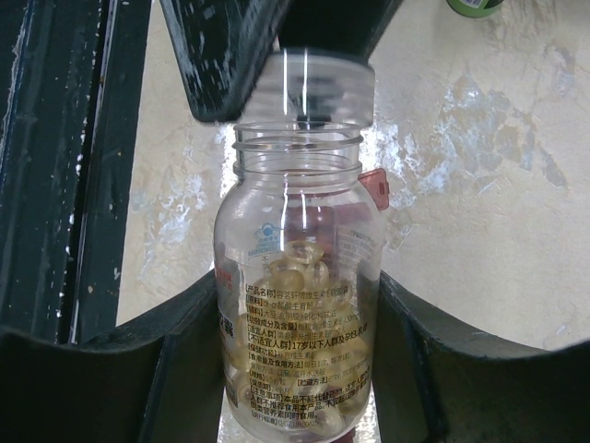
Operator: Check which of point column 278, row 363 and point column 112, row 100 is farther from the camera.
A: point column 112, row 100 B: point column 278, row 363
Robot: A: point column 112, row 100
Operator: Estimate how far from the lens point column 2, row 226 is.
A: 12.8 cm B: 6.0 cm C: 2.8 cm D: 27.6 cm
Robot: D: 27.6 cm
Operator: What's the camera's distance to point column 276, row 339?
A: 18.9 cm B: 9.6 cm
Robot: B: 9.6 cm
